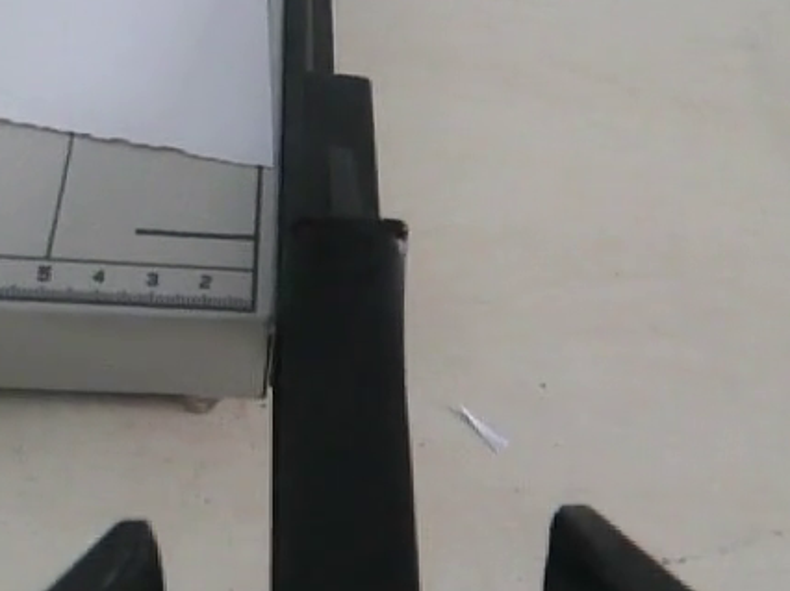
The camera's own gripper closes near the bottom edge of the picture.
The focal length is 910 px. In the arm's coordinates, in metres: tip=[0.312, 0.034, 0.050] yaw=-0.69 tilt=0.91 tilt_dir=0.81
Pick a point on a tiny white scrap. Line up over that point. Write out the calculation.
Tiny white scrap: pixel (496, 441)
Spot straight below the gripper: (362, 589)
Error right in the picture: about 0.041 m
Error up in the picture: about 0.056 m
Picture right, in the arm's axes = (cos(yaw), sin(yaw)) = (cos(-0.69), sin(-0.69)) = (0.771, -0.637)
Picture up, in the arm's axes = (-sin(yaw), cos(yaw)) = (0.637, 0.771)
Move = error right * picture right + error up * picture up = 0.041 * (0.771, -0.637) + 0.056 * (0.637, 0.771) = (0.067, 0.017) m
Goal = tip + move = (0.312, 0.034) + (0.067, 0.017) = (0.379, 0.051) m
Length of the move = sqrt(0.067^2 + 0.017^2) = 0.069 m
Lined up already (within 0.02 m)? 0.069 >= 0.02, so no
